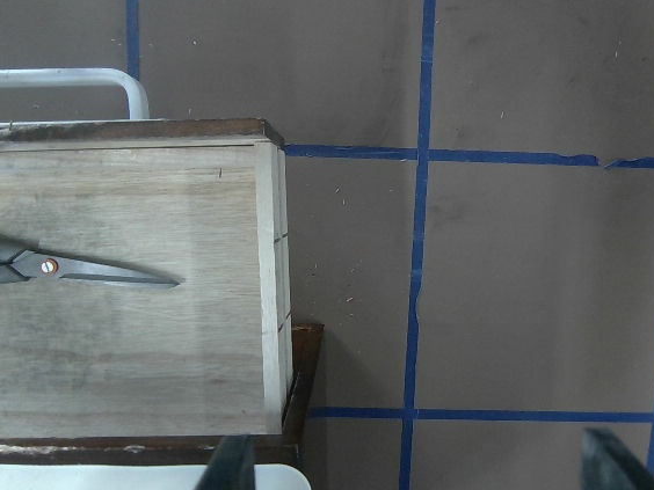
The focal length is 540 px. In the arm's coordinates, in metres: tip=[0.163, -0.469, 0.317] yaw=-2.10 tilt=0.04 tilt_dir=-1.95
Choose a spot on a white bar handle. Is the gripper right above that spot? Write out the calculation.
White bar handle: pixel (55, 75)
Where the gripper would land: (376, 280)
Error right in the image ≈ -0.185 m
Error up in the image ≈ 0.146 m
Image right, in the arm's axes = (cos(yaw), sin(yaw)) = (cos(-2.10), sin(-2.10)) = (-0.505, -0.863)
Image up, in the arm's axes = (-sin(yaw), cos(yaw)) = (0.863, -0.505)
Move = error right × image right + error up × image up = -0.185 × (-0.505, -0.863) + 0.146 × (0.863, -0.505) = (0.219, 0.086) m
New position = tip + move = (0.163, -0.469) + (0.219, 0.086) = (0.382, -0.383) m
Distance to move = √(0.219² + 0.086²) = 0.235 m
Lined up (within 0.02 m)? 0.235 ≥ 0.02, so no
